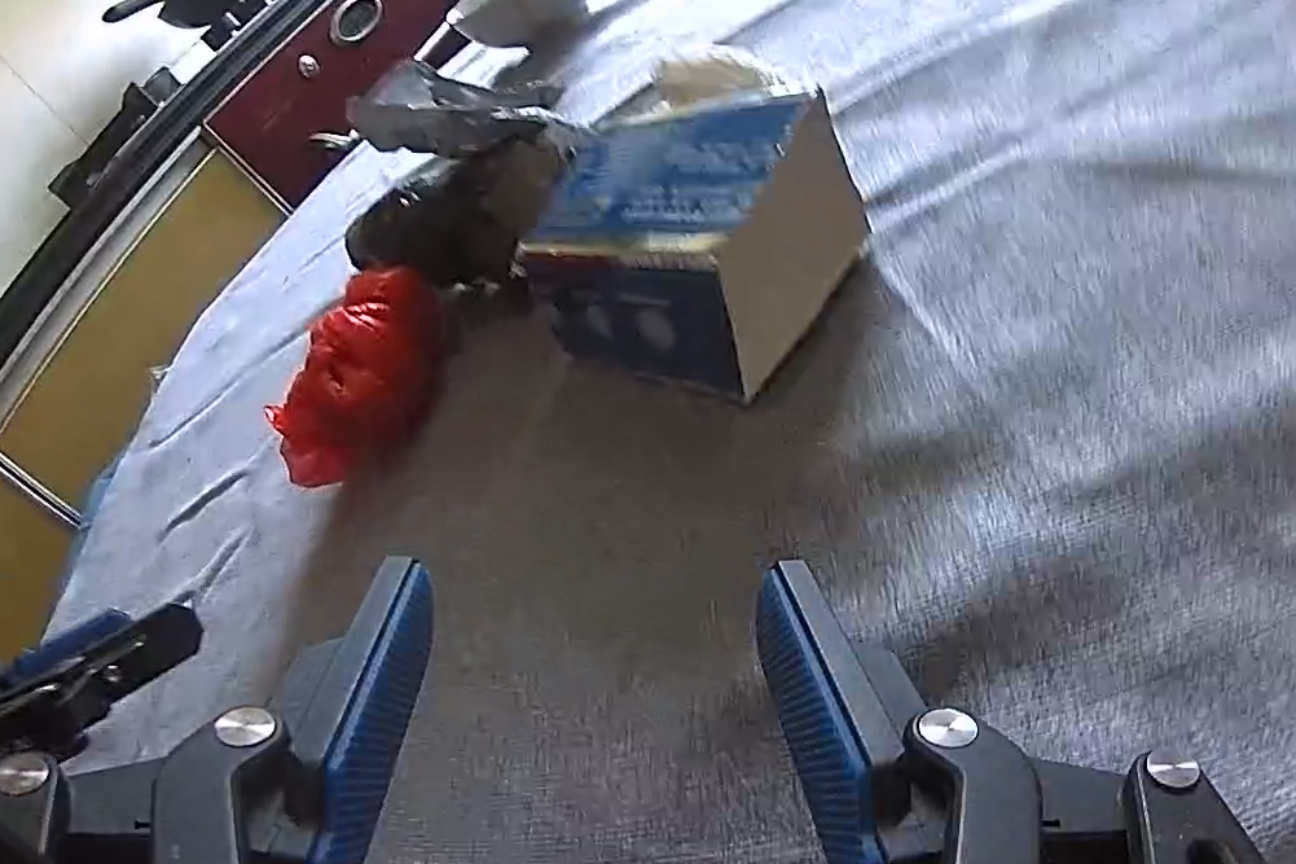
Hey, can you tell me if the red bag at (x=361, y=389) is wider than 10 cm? no
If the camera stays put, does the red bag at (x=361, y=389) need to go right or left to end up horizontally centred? right
